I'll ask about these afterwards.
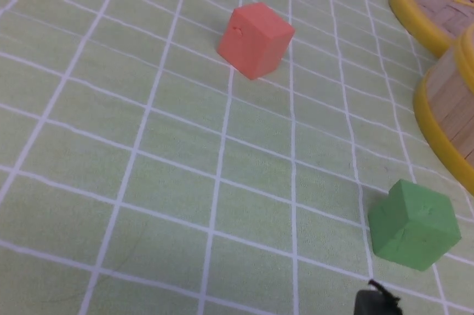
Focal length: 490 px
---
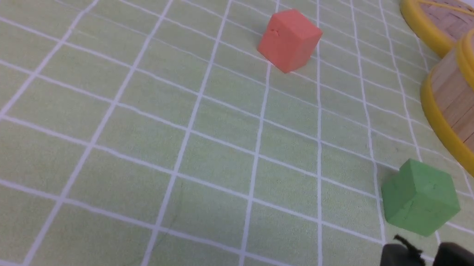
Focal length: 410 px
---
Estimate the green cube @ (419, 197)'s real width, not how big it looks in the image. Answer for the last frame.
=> 0.054 meters.
